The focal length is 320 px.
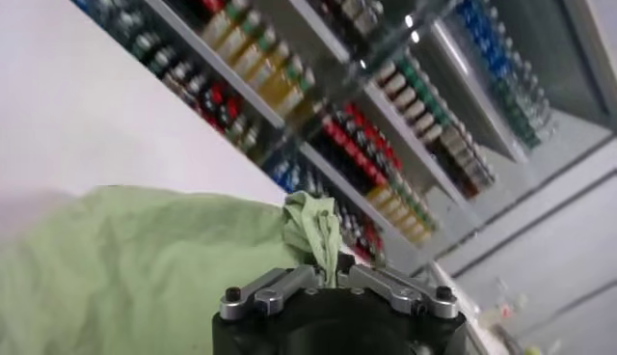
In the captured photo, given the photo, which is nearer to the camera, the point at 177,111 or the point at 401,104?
the point at 177,111

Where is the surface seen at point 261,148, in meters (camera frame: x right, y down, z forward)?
(-0.193, -0.141, 1.305)

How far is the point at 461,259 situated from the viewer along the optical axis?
8.831 feet

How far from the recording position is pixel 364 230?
167.1 cm

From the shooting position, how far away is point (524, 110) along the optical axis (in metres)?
1.467

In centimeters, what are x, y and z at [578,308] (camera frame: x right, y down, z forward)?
(244.4, 113.3, 285.2)

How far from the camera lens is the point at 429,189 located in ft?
6.391

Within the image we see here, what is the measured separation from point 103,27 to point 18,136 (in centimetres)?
106.8

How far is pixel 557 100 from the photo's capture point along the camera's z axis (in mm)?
1596

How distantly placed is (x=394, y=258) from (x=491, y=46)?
1158 mm

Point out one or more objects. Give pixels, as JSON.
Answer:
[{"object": "cloth", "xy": [125, 260]}]

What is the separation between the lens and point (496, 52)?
1339 mm

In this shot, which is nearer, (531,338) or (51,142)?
(51,142)

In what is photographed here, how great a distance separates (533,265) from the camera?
2679mm

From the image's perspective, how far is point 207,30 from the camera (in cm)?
112.8

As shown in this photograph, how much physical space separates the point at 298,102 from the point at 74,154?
1.061 m

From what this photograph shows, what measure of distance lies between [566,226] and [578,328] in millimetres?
1197

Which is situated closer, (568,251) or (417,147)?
(417,147)
